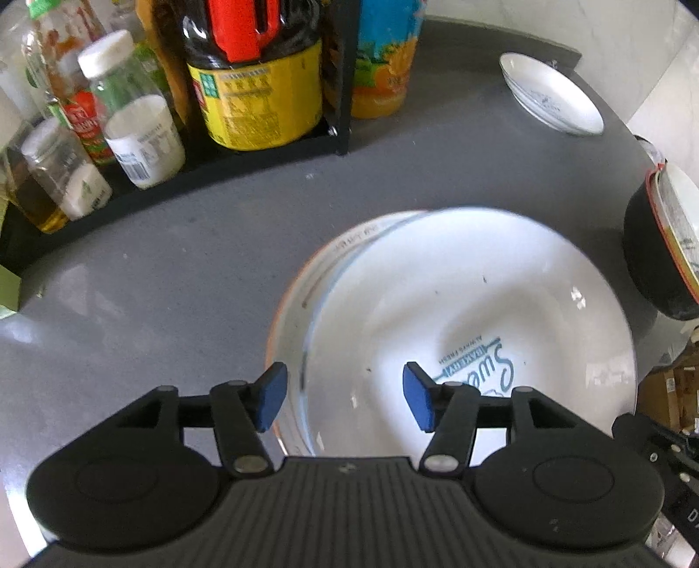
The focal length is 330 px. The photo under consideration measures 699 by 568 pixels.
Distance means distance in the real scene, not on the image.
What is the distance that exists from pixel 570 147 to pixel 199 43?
42.3cm

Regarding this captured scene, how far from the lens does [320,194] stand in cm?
25.0

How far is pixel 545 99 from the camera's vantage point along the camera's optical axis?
13.62 inches

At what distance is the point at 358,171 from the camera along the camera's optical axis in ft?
0.861

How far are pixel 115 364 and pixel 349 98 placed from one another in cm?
26.0

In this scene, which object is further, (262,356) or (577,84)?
(577,84)

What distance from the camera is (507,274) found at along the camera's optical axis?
0.180m

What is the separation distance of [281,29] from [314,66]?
0.132 feet

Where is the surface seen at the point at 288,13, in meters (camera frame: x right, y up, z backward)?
(-0.039, 0.180, -0.152)

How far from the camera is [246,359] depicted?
0.653 ft

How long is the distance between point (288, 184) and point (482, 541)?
0.259 metres

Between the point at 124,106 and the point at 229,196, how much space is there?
0.382ft

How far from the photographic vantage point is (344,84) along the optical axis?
0.644 ft

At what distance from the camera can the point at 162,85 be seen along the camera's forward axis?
0.183 meters

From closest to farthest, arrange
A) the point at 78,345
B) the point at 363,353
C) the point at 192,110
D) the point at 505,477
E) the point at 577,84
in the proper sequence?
the point at 505,477, the point at 363,353, the point at 78,345, the point at 192,110, the point at 577,84

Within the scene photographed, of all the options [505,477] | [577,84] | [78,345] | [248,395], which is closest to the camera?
[505,477]

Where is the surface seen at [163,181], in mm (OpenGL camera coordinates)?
(-146, 85, -218)

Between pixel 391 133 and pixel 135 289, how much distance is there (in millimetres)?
263

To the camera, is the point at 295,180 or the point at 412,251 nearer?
the point at 412,251

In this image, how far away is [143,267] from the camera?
21.6 centimetres

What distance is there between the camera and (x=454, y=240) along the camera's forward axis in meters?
0.178

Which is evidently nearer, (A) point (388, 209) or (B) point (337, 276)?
(B) point (337, 276)

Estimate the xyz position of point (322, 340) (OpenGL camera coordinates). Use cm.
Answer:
(-1.2, -2.5, -15.8)
